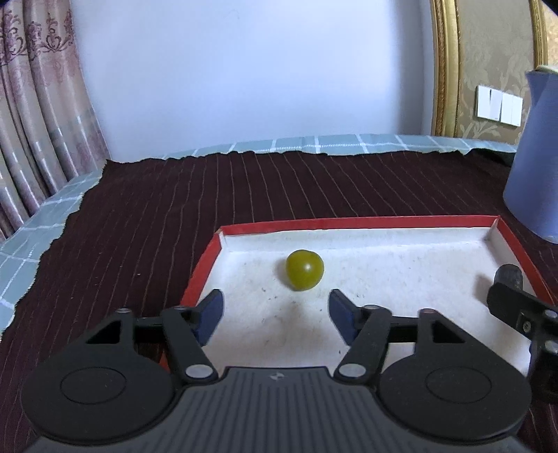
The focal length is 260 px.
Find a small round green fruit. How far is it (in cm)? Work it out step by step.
Position in the image: (305, 270)
Edge pixels: (304, 250), (304, 290)
Apparent size = 290 − 250 = 40 px
Physical size ≈ 3.4 cm
Depth = focal length × physical size / apparent size = 260 × 3.4 / 40 = 22.1 cm
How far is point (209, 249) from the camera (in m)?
0.23
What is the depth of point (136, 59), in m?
0.65
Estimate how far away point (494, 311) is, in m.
0.16
